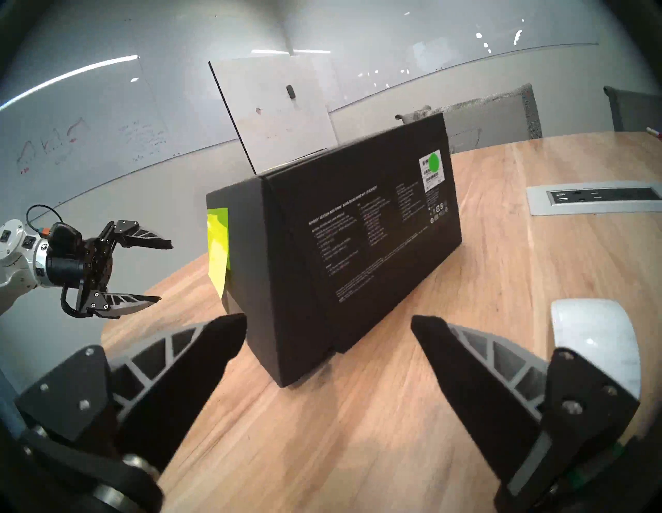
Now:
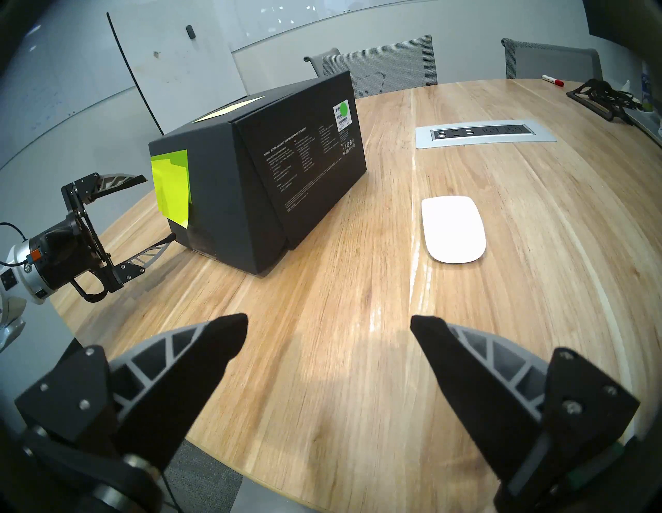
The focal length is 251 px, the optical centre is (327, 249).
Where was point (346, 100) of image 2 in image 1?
[437, 151]
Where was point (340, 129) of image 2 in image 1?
[428, 189]
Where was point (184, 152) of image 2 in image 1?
[226, 210]
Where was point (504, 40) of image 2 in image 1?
[606, 89]
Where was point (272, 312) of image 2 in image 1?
[285, 458]
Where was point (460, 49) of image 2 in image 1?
[558, 103]
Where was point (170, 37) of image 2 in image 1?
[271, 94]
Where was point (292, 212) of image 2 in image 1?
[345, 303]
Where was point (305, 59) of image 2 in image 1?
[397, 117]
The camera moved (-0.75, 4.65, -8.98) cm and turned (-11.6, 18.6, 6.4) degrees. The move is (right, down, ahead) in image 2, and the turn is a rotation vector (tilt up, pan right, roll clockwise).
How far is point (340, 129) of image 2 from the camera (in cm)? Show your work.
In image 1: (428, 189)
Lens distortion: small
Corrected for the turn = (428, 189) rotated by (11.6, -18.6, -6.4) degrees = (335, 131)
Parallax in x = 335 - 340 = -5 px, too small to triangulate
Depth by eye ≈ 33.2 cm
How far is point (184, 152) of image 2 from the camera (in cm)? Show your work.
In image 1: (226, 210)
Lens distortion: too large to triangulate
Depth by eye ≈ 27.0 cm
